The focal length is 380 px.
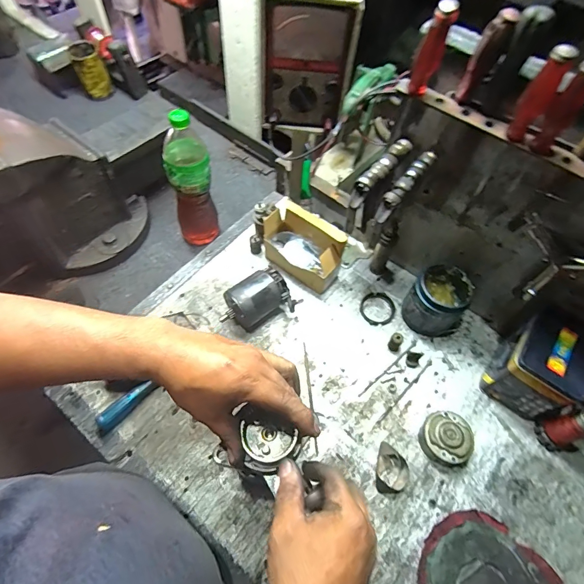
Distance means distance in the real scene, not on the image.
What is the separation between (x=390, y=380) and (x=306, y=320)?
177mm

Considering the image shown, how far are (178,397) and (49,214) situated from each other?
0.46m

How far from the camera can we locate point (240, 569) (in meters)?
0.49

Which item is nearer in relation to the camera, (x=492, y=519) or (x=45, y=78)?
(x=492, y=519)

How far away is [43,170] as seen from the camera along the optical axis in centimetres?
56.3

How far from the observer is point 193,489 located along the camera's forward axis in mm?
536

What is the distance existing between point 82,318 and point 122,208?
46.3 cm

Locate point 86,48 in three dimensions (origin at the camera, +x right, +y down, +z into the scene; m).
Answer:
(-0.511, -0.605, 0.935)

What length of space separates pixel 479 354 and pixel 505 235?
222mm

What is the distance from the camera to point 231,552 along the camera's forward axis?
0.50m

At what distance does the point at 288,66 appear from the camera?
0.51 meters

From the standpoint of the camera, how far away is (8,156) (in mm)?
513

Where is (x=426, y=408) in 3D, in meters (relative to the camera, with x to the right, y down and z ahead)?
(0.216, 0.187, 0.606)

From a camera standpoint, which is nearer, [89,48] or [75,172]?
[75,172]

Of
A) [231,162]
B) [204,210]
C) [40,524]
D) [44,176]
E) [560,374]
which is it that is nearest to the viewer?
[40,524]

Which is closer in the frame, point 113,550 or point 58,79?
point 113,550

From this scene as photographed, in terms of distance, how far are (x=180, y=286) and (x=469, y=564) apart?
2.005 ft

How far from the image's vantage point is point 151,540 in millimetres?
308

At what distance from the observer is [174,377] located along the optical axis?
0.35 m

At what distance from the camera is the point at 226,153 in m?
0.94

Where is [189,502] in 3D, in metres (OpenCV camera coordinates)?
(-0.143, 0.295, 0.527)

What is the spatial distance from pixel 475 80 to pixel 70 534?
0.57 metres

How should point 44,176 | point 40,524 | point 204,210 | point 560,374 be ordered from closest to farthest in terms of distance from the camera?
point 40,524 < point 560,374 < point 44,176 < point 204,210
